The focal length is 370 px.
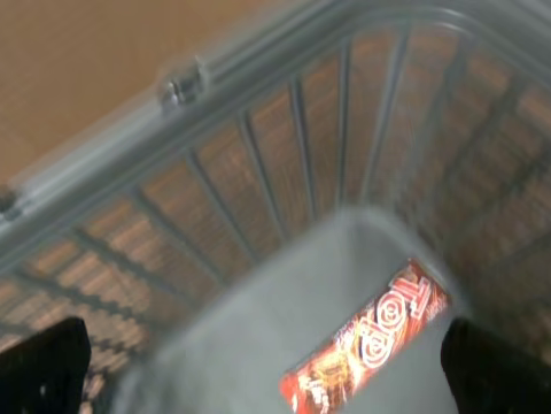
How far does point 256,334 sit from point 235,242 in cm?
12.4

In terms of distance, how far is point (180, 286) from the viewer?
288 millimetres

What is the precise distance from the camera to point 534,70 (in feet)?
0.622

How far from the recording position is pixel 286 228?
0.336 metres

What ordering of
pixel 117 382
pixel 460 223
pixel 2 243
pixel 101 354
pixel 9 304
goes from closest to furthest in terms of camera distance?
pixel 2 243, pixel 9 304, pixel 101 354, pixel 460 223, pixel 117 382

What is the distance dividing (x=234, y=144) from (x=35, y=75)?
13.3cm

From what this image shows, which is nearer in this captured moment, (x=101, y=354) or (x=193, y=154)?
(x=193, y=154)

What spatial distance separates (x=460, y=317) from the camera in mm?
348

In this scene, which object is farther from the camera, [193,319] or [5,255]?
[193,319]

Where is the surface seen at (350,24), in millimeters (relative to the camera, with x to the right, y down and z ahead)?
(39, -94, 193)

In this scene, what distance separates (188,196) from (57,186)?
0.233 ft

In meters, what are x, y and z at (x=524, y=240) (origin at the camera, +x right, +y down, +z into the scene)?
(0.178, 0.024, 0.271)

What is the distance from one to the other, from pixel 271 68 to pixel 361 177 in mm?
192

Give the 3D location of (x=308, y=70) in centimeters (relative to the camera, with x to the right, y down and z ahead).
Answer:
(1.7, -7.2, 19.9)

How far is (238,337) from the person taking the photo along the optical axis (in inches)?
14.51

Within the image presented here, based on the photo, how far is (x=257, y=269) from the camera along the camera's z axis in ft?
1.206

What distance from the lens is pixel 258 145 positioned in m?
0.220

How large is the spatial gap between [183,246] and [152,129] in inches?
4.01

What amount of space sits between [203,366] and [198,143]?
0.856 ft

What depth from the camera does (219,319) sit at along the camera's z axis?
37.5cm

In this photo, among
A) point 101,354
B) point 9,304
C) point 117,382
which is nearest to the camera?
point 9,304

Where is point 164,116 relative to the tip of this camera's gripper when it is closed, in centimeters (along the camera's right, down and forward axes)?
(-4.6, -7.5, 7.4)

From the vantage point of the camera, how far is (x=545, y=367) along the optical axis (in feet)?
0.230

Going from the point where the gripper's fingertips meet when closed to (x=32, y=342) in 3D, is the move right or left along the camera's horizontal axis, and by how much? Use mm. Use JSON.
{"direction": "left", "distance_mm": 47}

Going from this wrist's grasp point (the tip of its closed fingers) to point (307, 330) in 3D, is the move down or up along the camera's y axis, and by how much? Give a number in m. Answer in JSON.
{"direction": "down", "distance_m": 0.086}

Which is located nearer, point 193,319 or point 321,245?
point 193,319

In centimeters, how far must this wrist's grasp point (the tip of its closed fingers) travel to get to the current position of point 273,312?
28.8
